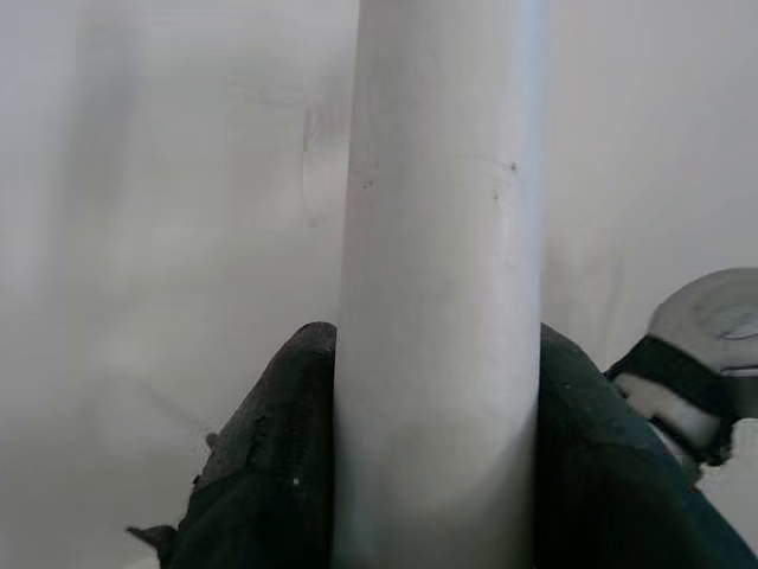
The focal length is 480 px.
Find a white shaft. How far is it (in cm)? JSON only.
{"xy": [438, 350], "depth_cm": 6.3}
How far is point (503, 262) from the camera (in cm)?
6.5
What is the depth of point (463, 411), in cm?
6.2
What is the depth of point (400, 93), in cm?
6.7
